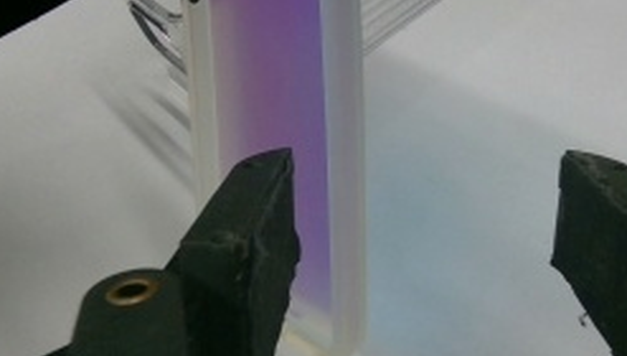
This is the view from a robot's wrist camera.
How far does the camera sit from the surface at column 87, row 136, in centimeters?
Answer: It's roughly 32.1 centimeters from the lens.
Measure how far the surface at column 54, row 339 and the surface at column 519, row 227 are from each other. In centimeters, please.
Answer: Estimated: 18.9 centimeters.
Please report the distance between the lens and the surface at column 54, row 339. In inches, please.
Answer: Maybe 9.3 inches.
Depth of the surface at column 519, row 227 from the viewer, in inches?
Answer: 8.0 inches from the camera.
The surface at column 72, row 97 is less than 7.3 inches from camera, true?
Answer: no
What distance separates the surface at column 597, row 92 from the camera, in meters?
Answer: 0.233 meters from the camera.
